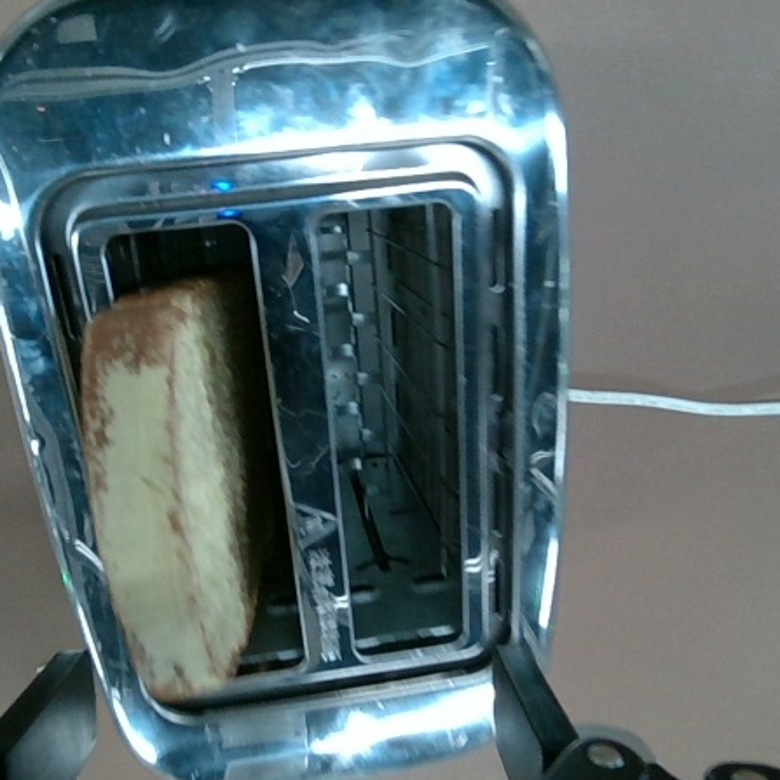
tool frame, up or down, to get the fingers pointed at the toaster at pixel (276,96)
up
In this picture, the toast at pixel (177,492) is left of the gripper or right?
left
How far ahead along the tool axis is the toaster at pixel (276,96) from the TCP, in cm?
0.5 centimeters
